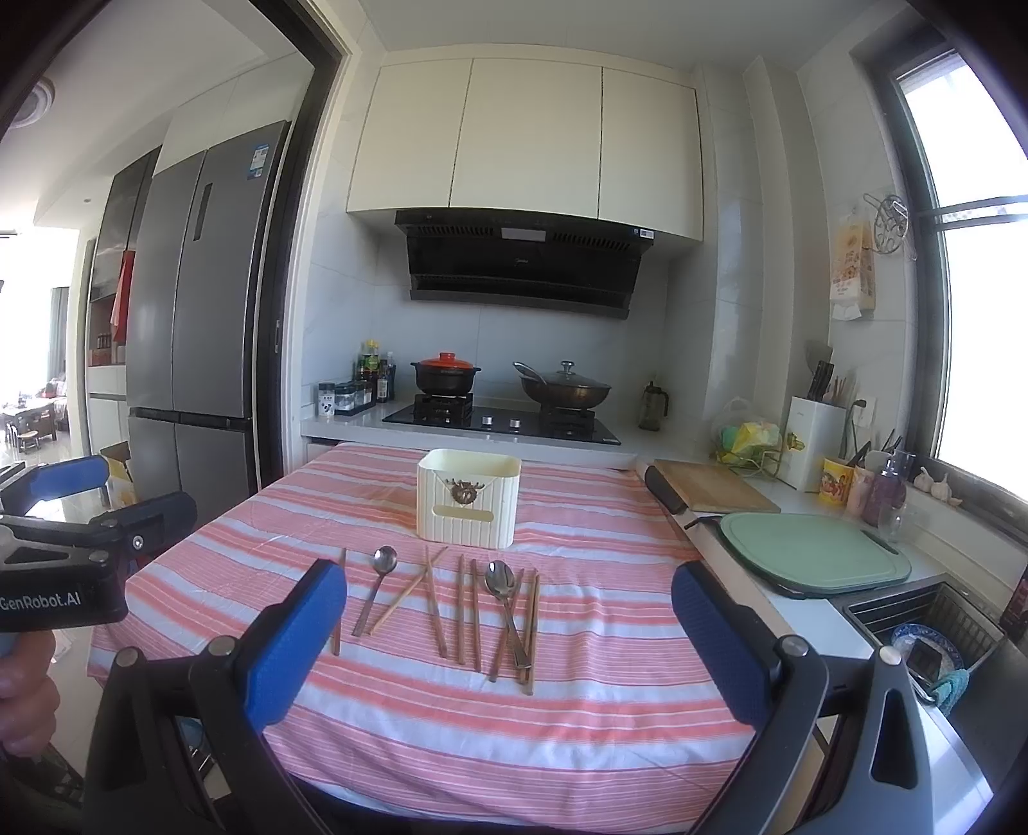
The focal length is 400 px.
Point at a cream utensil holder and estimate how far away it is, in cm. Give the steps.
Pixel: (466, 491)
Opposite edges: (417, 493), (516, 503)
Span in the image = √((516 - 417)² + (503 - 493)²) = 100 px
Physical span ≈ 15.6 cm
Distance from the camera = focal length × physical span / span in the image = 400 × 15.6 / 100 = 62.4 cm
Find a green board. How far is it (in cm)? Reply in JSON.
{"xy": [811, 555], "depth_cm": 47.6}
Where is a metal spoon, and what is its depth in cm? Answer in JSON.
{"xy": [498, 575], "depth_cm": 51.7}
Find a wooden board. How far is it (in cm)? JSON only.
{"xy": [708, 488], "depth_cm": 76.9}
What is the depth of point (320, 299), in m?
1.128
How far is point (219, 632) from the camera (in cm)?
32.0
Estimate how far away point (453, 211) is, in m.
1.144
